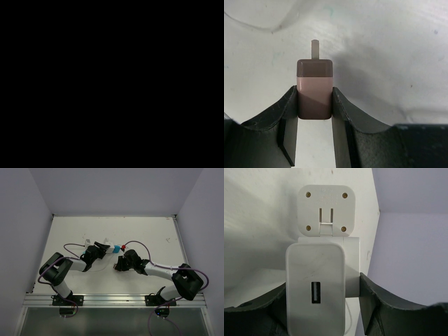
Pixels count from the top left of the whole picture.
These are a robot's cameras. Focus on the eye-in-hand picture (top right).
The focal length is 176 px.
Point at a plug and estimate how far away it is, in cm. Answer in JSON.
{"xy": [314, 89], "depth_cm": 12.7}
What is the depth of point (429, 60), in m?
0.14
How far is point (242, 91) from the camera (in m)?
0.27
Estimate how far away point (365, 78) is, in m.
0.17
